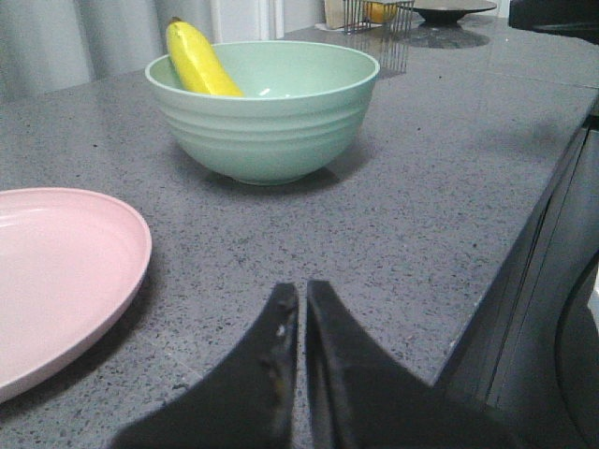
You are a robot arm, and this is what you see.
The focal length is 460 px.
Estimate, in the real 3D scene, the distance from the surface at 232,25 to the surface at 275,222.
Answer:
666 mm
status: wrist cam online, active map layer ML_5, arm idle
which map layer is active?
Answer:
The active map layer is ML_5.
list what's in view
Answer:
pink plate, bowl, banana, speckled countertop, wire basket, dark dish, gripper
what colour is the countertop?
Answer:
The countertop is speckled grey.
Depth of the plate at 65,271 from the viewer?
Answer:
298 mm
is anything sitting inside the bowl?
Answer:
Yes, there's something in the bowl.
Along the optical axis, what's the offset from the surface at 302,104 to the surface at 205,19?
Answer:
537 mm
